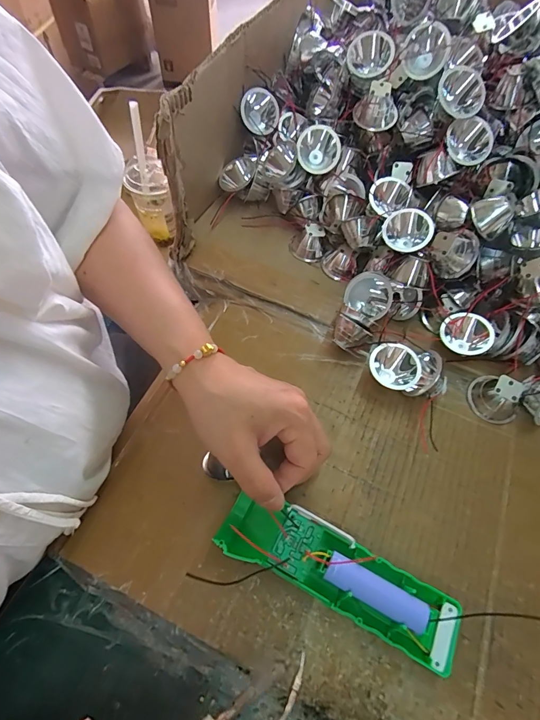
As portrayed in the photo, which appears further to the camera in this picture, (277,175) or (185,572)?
(277,175)

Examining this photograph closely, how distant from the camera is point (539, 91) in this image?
0.301 metres

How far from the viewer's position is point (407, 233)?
334 millimetres

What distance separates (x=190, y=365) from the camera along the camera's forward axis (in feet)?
0.773

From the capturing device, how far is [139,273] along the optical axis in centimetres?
25.6

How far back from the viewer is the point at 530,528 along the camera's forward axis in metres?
0.261

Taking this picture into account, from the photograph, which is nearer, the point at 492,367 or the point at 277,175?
the point at 492,367

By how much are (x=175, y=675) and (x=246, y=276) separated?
0.315m

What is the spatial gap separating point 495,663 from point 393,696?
2.65 inches

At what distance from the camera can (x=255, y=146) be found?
40.2 centimetres

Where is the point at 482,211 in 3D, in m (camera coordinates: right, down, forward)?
(0.178, -0.124, 0.301)

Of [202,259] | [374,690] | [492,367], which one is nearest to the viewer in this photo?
[374,690]

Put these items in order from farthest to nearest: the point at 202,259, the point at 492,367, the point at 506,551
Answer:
the point at 202,259 → the point at 492,367 → the point at 506,551

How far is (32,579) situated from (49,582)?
11 mm

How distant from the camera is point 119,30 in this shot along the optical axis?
1358 mm

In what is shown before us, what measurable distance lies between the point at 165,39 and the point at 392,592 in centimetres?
177.5

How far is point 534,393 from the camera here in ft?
0.950

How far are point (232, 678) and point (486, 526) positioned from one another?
20.1cm

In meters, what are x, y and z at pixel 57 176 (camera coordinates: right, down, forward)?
(-0.137, -0.119, 0.241)

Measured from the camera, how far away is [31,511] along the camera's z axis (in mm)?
192

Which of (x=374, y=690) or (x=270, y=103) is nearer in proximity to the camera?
(x=374, y=690)

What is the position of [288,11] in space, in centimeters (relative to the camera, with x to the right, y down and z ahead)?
(1.9, -34.7, 36.7)

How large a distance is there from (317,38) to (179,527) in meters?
0.460
